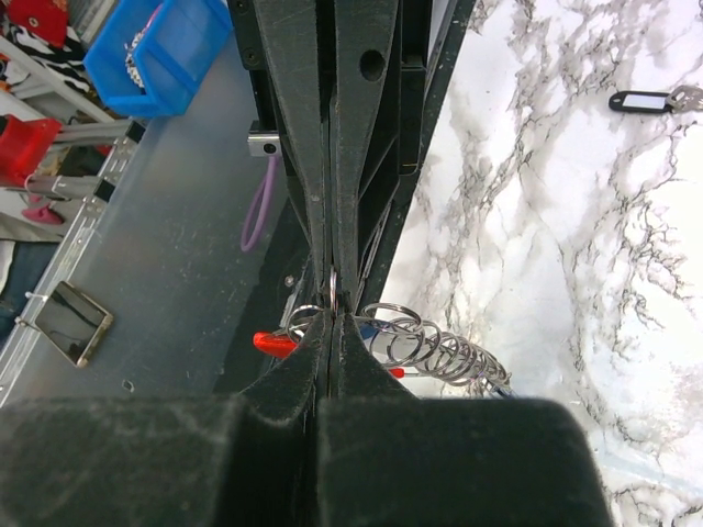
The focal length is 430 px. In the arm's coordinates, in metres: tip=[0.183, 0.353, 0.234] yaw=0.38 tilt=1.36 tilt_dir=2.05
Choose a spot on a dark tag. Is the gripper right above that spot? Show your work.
Dark tag: at (642, 101)
Going straight down, the gripper lands at: (398, 362)
Gap right in the picture ≈ 0.174 m
Gap up in the picture ≈ 0.232 m
Picture right, in the arm's axes = (cos(yaw), sin(yaw)) = (cos(0.38), sin(0.38)) = (0.929, 0.371)
Picture up, in the arm's axes = (-sin(yaw), cos(yaw)) = (-0.371, 0.929)
Move = gap right × picture right + gap up × picture up = 0.174 × (0.929, 0.371) + 0.232 × (-0.371, 0.929) = (0.076, 0.280) m
Target = tip + move = (0.183, 0.353) + (0.076, 0.280) = (0.259, 0.633) m
Length of the move = √(0.076² + 0.280²) = 0.290 m
Lined up (within 0.02 m)? 0.290 ≥ 0.02, so no
